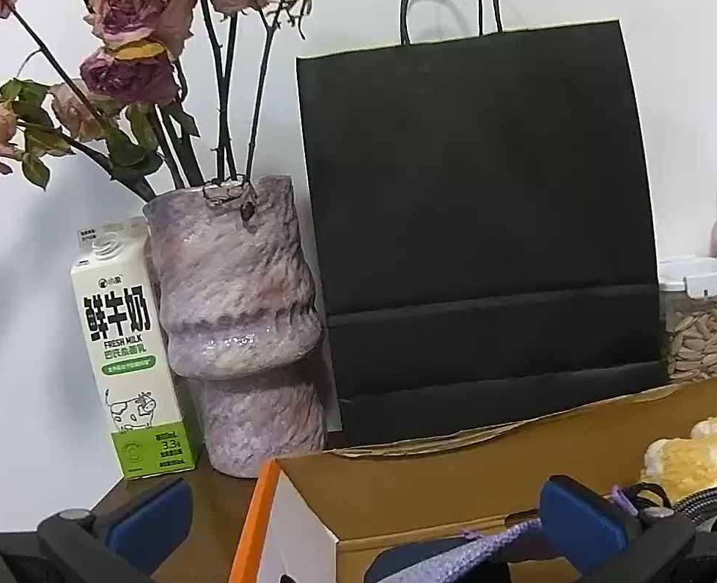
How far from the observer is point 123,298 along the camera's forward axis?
452 mm

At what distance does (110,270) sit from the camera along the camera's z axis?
447mm

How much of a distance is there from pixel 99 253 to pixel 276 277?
0.172 meters

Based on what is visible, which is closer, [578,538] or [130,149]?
[578,538]

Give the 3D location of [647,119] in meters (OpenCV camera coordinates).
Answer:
(0.283, -0.176, 0.470)

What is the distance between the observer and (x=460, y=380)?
16.19 inches

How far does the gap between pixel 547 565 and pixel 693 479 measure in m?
0.093

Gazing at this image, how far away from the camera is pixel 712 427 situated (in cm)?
27.4

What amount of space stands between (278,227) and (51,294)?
330 mm

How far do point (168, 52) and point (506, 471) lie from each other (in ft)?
1.132

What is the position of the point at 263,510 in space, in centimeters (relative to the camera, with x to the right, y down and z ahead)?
(-4.7, 10.5, 24.9)

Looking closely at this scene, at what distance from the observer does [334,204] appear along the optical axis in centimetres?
40.7

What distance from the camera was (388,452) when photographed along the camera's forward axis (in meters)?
0.308

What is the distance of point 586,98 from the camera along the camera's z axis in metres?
0.366

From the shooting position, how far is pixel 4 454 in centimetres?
61.7

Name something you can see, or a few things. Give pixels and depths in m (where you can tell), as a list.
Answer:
- purple cloth (409, 581)
- plush (710, 457): 0.238 m

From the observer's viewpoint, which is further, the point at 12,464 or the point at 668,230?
the point at 12,464

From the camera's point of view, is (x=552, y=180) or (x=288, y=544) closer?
(x=288, y=544)
